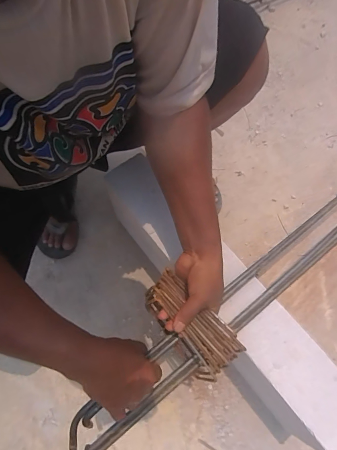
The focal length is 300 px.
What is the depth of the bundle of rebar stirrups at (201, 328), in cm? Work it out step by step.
Edges: (151, 287), (226, 365)
True size ≈ 17.2 cm
Size in pixels = √((226 - 151)² + (365 - 287)²) = 108 px
Depth = focal length × true size / size in pixels = 300 × 17.2 / 108 = 47.8 cm
